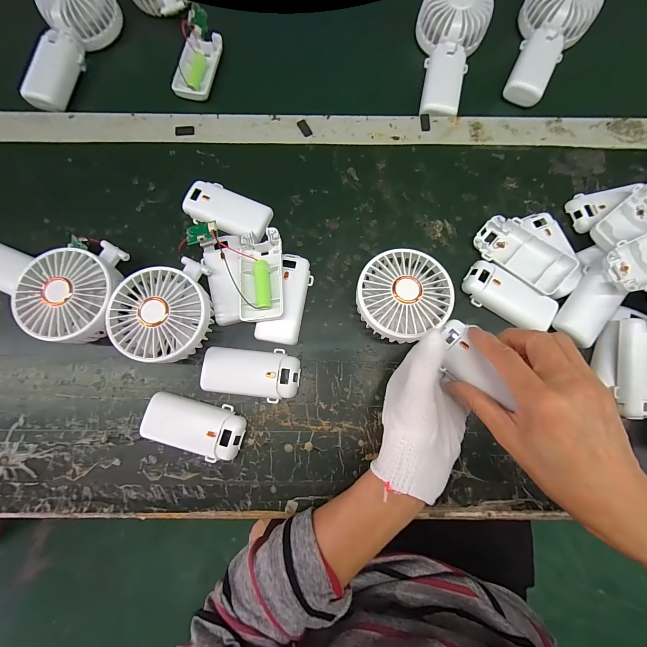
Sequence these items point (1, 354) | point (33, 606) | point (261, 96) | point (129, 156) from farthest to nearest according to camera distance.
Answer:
point (33, 606)
point (261, 96)
point (129, 156)
point (1, 354)

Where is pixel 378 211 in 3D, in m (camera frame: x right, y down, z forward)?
(0.062, -0.127, 0.334)

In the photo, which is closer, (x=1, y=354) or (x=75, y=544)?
(x=1, y=354)

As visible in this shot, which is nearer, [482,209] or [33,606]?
[482,209]

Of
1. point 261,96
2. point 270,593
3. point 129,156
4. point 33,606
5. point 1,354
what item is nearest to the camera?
point 270,593

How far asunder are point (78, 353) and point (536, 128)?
1.891ft

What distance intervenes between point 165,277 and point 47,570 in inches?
52.00

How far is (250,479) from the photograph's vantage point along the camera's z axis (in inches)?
10.90

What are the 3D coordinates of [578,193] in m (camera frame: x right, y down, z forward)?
(0.300, -0.153, 0.344)

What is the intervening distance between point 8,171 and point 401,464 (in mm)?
517

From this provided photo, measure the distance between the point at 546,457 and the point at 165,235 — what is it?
1.269ft

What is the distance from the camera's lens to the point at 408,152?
34.9 centimetres

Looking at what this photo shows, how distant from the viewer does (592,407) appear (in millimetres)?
182

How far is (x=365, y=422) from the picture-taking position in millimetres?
287

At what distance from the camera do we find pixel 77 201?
1.103 feet

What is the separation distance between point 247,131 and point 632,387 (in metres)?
0.484

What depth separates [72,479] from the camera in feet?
0.908

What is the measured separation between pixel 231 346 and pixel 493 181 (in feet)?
1.156

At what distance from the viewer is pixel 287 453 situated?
11.07 inches

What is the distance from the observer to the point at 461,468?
0.278 metres

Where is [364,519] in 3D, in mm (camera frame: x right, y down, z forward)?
(32, 150, 226)

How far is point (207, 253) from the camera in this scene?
0.312 metres

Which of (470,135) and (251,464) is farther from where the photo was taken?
(470,135)
